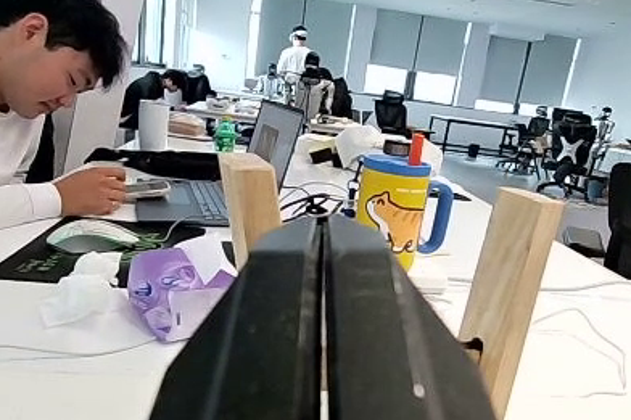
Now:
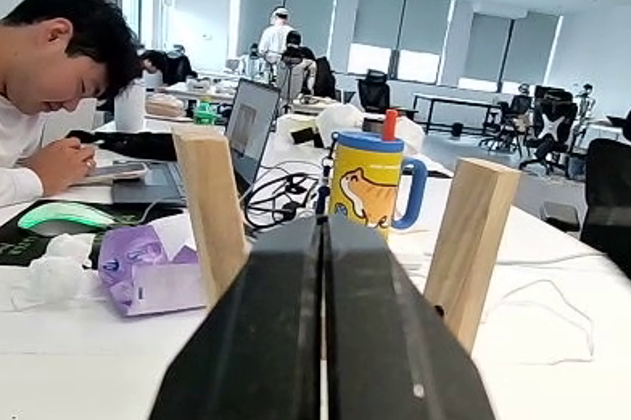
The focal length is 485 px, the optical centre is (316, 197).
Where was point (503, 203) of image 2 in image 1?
[545, 235]
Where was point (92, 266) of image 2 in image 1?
[119, 284]
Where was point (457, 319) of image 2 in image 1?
[498, 353]
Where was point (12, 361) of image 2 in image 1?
[42, 379]
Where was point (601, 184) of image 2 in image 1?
[625, 209]
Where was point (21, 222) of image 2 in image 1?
[50, 239]
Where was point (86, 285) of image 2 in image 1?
[114, 304]
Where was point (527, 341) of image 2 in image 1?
[557, 372]
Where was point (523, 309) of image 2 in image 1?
[552, 338]
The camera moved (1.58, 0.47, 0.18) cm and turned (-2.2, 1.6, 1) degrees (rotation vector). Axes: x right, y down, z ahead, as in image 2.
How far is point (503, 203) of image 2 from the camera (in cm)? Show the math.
Same point in image 1: (545, 235)
Lens distortion: small
Without the rotation = (545, 235) rotated by (2.2, -1.6, -1) degrees = (529, 212)
Shift in x = 529 − 503 = 26 px
Pixels from centre = 529 − 316 = 213 px
Depth = (focal length × move right − pixels from centre × move ahead) ÷ shift = (485 × 1.58 − 213 × 0.18) ÷ 26 = (766.3 − 38.34) ÷ 26 = 727.96 ÷ 26 = 28.0 cm
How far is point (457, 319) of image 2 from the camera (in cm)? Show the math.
Same point in image 1: (498, 353)
Lens distortion: small
Without the rotation = (498, 353) rotated by (2.2, -1.6, -1) degrees = (483, 328)
Shift in x = 483 − 457 = 26 px
Pixels from centre = 483 − 316 = 167 px
Depth = (focal length × move right − pixels from centre × move ahead) ÷ shift = (485 × 1.58 − 167 × 0.18) ÷ 26 = (766.3 − 30.06) ÷ 26 = 736.24 ÷ 26 = 28.3 cm
